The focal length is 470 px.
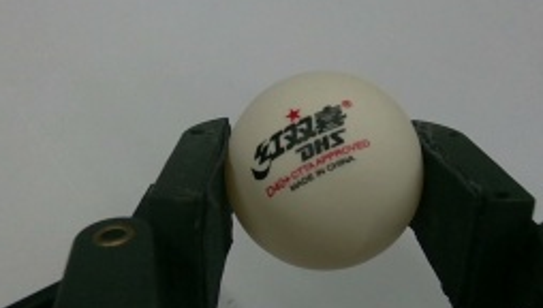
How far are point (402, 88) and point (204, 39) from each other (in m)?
0.097

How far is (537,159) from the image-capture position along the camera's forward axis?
205 mm

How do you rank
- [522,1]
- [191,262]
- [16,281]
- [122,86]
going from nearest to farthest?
[191,262]
[16,281]
[122,86]
[522,1]

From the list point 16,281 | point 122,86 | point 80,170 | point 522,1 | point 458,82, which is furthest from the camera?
point 522,1

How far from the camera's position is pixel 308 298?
0.164m

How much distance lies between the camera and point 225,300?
0.527 ft

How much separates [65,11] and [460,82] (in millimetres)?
192

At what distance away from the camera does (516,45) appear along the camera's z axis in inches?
9.47

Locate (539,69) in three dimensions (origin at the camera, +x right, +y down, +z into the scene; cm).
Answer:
(13.9, -4.4, 23.4)

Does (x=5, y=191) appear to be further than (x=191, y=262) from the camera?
Yes

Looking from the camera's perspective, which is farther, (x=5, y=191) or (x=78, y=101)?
(x=78, y=101)

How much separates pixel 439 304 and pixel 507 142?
3.37 inches

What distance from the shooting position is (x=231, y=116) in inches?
7.79

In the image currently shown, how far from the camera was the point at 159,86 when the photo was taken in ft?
0.660

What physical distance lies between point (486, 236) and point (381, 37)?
17.8cm

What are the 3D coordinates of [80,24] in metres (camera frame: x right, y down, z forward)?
(-0.089, -0.060, 0.214)

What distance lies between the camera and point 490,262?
0.072m

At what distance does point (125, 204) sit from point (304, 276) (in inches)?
2.78

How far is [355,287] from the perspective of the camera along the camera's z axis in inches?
6.59

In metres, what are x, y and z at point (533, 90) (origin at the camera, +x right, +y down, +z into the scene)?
(0.130, -0.031, 0.225)

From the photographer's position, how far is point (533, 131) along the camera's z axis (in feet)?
0.697

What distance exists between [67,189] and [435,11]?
20.2cm

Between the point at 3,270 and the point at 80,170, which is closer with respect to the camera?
the point at 3,270
